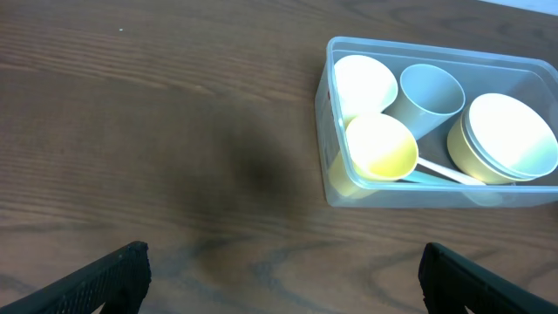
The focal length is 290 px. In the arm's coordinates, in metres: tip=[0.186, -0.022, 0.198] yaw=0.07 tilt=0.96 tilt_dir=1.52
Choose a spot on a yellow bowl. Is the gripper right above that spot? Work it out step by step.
Yellow bowl: pixel (472, 165)
Spot straight below the gripper: (246, 293)
Gap right in the image ≈ 0.271 m
Gap up in the image ≈ 0.151 m
Image right, in the arm's axes = (cos(yaw), sin(yaw)) = (cos(0.07), sin(0.07)) = (0.998, 0.070)
Image up, in the arm's axes = (-sin(yaw), cos(yaw)) = (-0.070, 0.998)
Move = gap right * image right + gap up * image up = 0.271 * (0.998, 0.070) + 0.151 * (-0.070, 0.998) = (0.260, 0.170) m
Target = tip + move = (0.186, -0.022) + (0.260, 0.170) = (0.446, 0.148) m
Length of the move = sqrt(0.260^2 + 0.170^2) = 0.311 m
Lined up (within 0.02 m)? 0.311 >= 0.02, so no
